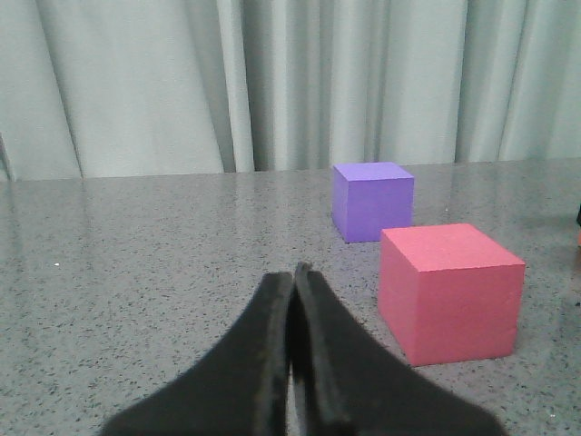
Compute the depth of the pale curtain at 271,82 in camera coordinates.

63.4 centimetres

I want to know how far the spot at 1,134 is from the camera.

60.0 centimetres

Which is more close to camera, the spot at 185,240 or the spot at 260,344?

The spot at 260,344

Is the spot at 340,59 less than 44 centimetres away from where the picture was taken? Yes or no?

No

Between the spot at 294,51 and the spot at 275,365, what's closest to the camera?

The spot at 275,365

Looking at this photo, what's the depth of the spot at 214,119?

64.0 centimetres

